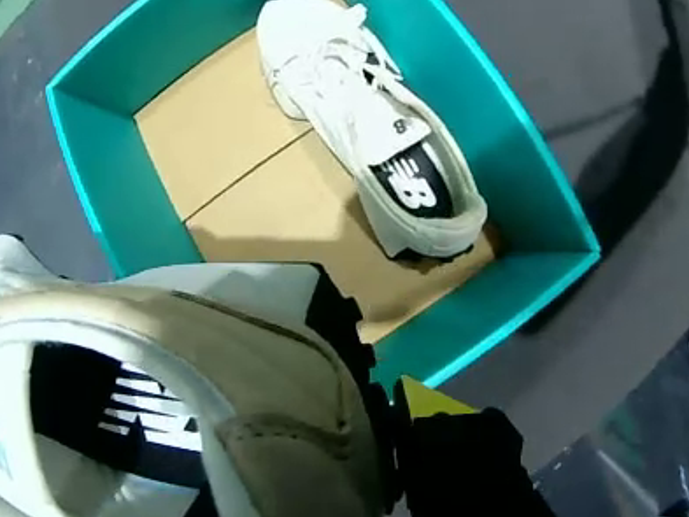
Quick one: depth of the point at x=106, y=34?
21.8 centimetres
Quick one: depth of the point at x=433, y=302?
36.2 centimetres
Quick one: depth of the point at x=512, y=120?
22.0 centimetres
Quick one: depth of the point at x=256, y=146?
35.2 centimetres
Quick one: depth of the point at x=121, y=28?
22.4 centimetres
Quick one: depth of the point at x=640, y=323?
36.4 centimetres
